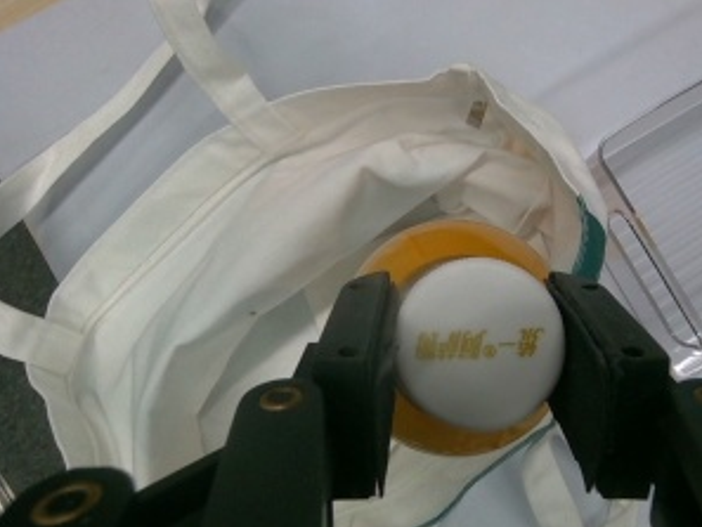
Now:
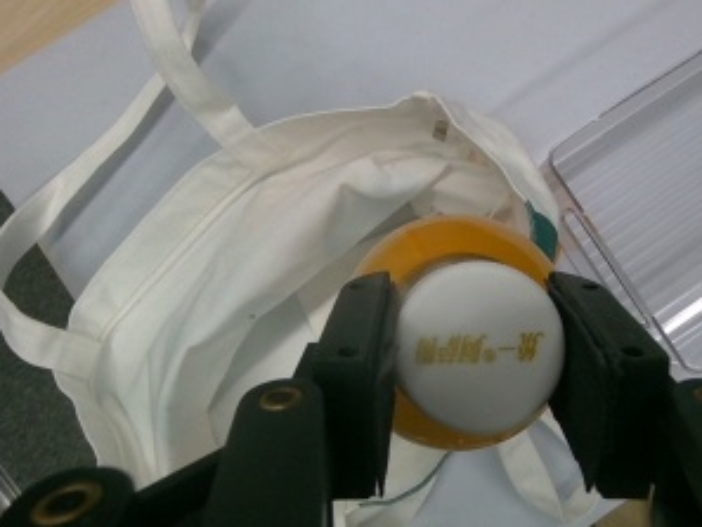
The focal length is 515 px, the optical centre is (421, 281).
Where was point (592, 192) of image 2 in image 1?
[640, 192]
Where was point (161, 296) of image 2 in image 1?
[154, 286]
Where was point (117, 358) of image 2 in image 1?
[100, 352]
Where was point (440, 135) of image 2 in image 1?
[475, 121]
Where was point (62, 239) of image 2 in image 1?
[50, 218]
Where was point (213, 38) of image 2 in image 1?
[229, 8]
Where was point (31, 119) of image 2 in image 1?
[25, 86]
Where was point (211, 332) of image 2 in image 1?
[205, 328]
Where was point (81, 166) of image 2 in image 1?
[75, 139]
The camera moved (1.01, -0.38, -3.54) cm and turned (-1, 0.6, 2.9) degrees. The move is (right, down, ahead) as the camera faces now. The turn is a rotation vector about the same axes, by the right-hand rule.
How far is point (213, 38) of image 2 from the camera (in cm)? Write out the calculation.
Match in image 1: (229, 8)
Lens distortion: small
Corrected for the turn = (229, 8) rotated by (1, -0.6, -2.9) degrees = (207, 6)
Parallax in y = 6 - 38 = -32 px
Pixels from centre = 6 - 281 = -275 px
Depth = (focal length * move down - pixels from centre * move ahead) / parallax = (515 * (-0.38) - (-275) * (-3.54)) / (-32) = (-195.7 - 973.5) / (-32) = -1169.2 / (-32) = 36.5 cm
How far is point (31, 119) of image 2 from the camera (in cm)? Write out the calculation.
Match in image 1: (25, 86)
Lens distortion: small
Corrected for the turn = (25, 86) rotated by (1, -0.6, -2.9) degrees = (4, 95)
Parallax in x = 4 - 31 = -27 px
Pixels from centre = 4 - 421 = -417 px
Depth = (focal length * move right - pixels from centre * move ahead) / parallax = (515 * 1.01 - (-417) * (-3.54)) / (-27) = (520.15 - 1476.18) / (-27) = -956.03 / (-27) = 35.4 cm
